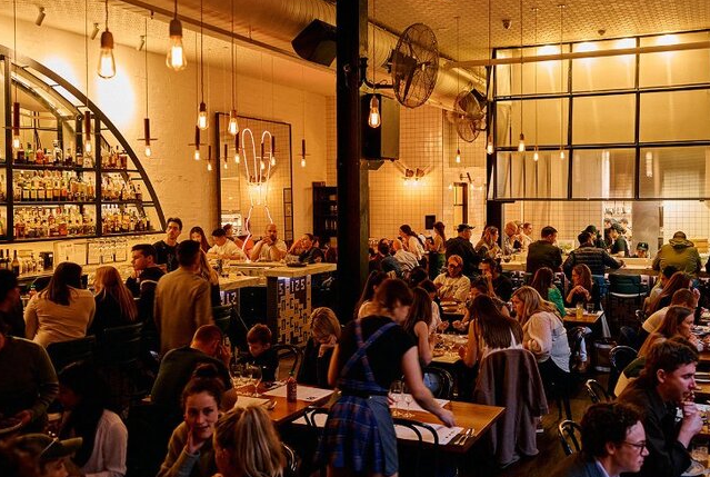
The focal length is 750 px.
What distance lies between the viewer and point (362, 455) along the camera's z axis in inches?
145

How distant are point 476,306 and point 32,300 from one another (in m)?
3.56

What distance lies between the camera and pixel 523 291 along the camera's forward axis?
6372mm

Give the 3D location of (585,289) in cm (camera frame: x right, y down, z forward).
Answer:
(271, 60, 867)

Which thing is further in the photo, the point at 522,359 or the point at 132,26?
the point at 132,26

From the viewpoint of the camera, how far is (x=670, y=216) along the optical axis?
561 inches

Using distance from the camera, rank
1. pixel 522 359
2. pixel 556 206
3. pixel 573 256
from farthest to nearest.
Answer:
pixel 556 206 > pixel 573 256 > pixel 522 359

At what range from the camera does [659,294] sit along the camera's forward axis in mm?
7286

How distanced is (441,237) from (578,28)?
4.42 metres

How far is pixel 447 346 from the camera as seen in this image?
6575 mm

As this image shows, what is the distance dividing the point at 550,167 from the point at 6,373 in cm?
904

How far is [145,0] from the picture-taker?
7279 mm

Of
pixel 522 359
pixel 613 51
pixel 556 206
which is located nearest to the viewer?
pixel 522 359

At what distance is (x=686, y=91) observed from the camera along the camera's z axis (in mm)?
10673

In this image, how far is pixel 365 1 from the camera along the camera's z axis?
8.05 meters

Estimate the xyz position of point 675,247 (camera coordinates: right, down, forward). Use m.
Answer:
(4.47, 0.13, 10.20)

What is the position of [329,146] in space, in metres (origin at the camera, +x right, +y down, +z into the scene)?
(-0.59, -2.16, 17.59)

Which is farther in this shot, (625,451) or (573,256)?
(573,256)

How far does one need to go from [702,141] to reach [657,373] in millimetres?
8186

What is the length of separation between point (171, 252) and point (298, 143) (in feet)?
20.8

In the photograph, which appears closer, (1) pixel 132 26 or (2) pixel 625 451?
(2) pixel 625 451

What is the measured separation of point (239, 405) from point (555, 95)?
27.8ft

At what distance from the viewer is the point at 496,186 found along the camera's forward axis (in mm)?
11948
